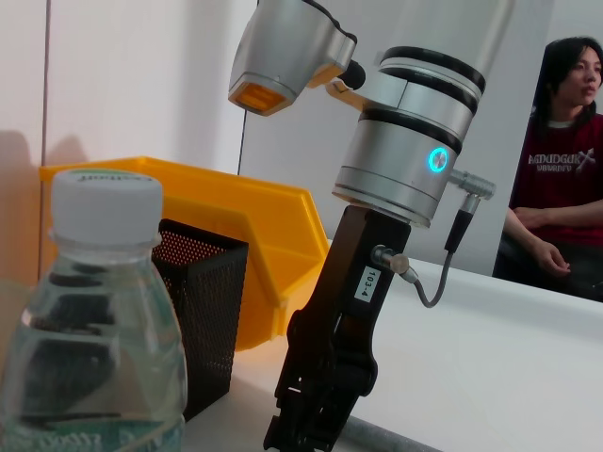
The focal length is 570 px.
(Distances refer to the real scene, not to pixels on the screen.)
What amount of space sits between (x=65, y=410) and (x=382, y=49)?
70.7 cm

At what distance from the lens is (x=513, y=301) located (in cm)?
68.5

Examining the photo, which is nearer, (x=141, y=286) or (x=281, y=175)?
(x=141, y=286)

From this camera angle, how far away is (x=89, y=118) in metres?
0.546

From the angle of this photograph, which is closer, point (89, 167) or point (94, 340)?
point (94, 340)

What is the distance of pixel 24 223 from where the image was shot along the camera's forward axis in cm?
50.3

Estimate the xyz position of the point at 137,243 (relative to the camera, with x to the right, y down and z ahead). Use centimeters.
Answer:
(-4.7, 0.4, 17.3)

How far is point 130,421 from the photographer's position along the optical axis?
181 millimetres

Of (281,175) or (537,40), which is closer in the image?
(537,40)

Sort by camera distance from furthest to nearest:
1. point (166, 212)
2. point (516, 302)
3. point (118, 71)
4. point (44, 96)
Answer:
point (516, 302) > point (118, 71) > point (44, 96) > point (166, 212)

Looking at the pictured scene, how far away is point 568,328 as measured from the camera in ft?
2.051

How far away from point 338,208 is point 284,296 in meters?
0.450

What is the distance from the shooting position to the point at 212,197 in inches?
21.94

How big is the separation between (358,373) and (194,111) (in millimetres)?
501

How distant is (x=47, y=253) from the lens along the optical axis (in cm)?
54.1

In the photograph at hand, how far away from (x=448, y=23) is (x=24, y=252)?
1.338ft

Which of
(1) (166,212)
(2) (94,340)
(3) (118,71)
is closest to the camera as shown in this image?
(2) (94,340)

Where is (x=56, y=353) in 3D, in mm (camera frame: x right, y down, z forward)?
(-71, 37, 172)

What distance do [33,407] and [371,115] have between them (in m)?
0.207

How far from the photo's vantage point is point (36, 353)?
0.565 feet

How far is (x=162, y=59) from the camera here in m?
0.630

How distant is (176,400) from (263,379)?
235 millimetres

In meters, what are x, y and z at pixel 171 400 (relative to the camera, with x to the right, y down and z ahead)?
(-0.041, 0.058, 0.193)
